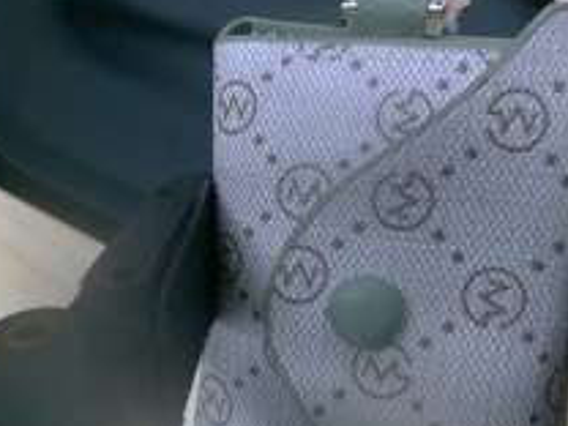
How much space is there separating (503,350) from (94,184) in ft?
0.76

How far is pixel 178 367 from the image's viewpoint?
3.02 inches

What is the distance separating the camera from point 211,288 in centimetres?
8.7

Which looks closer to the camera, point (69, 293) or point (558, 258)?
point (558, 258)

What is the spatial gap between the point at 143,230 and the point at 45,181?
0.22 m

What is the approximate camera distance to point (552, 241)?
70mm

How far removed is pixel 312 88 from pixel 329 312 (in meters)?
0.03

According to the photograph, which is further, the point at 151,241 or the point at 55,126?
the point at 55,126

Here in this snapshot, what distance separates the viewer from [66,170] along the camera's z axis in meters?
0.28

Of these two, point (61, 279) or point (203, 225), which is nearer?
point (203, 225)

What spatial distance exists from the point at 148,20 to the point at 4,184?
0.313 feet

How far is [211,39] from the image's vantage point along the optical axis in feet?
0.81

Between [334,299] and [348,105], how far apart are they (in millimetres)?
24

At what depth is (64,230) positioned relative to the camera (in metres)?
0.28

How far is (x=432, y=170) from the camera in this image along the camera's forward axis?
2.72 inches

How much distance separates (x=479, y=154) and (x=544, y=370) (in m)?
0.03

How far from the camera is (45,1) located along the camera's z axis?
0.28 m

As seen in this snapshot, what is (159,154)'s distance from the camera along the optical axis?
0.845 ft

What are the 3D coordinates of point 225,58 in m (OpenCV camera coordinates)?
(-0.008, -0.021, 0.080)

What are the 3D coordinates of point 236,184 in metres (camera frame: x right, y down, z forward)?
(-0.006, -0.004, 0.081)

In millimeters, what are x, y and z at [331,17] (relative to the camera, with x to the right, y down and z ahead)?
(19, -75, 224)
